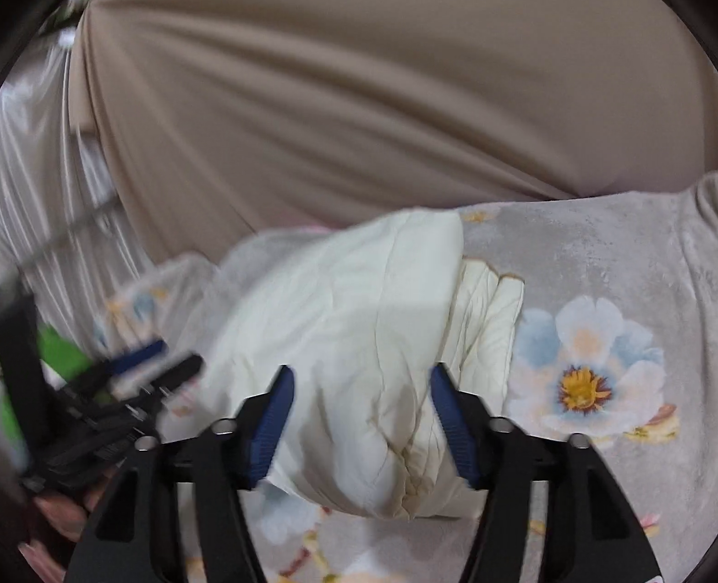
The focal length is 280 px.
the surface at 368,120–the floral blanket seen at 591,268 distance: 35 cm
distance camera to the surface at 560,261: 26 cm
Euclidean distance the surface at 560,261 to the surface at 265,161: 50 cm
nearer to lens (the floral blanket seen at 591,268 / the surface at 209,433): The surface at 209,433
